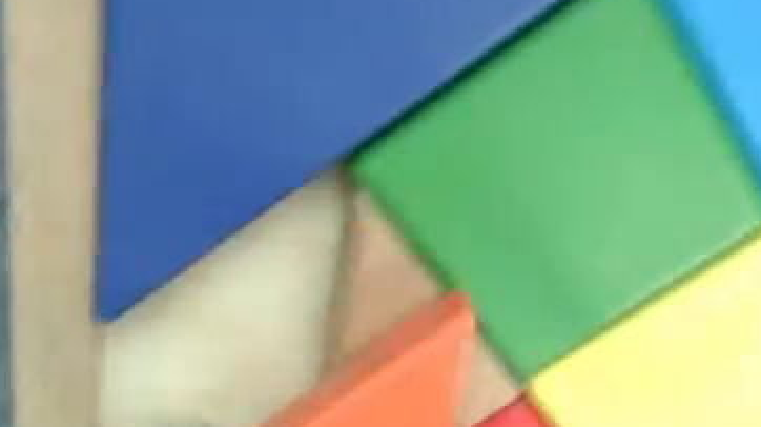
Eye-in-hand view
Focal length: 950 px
**From the camera's view, can you rule out the green square being to the left of the yellow triangle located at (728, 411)?**
No

**If the yellow triangle got shoved away from the green square, would it move to the right from the camera's view?**
Yes

